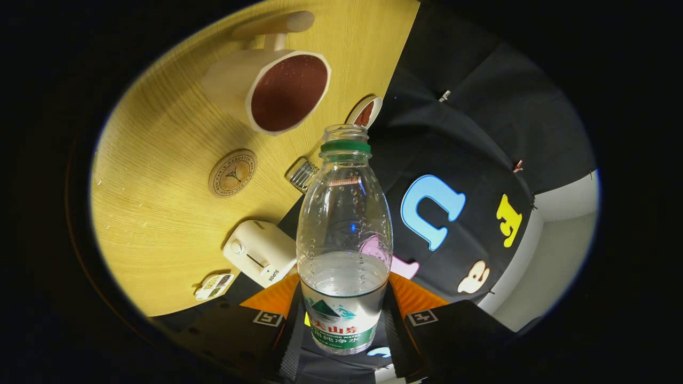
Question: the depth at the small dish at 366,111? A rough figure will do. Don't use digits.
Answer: fifty-two centimetres

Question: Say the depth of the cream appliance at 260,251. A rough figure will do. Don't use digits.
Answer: thirty-three centimetres

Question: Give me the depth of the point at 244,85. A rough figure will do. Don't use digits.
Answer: seven centimetres

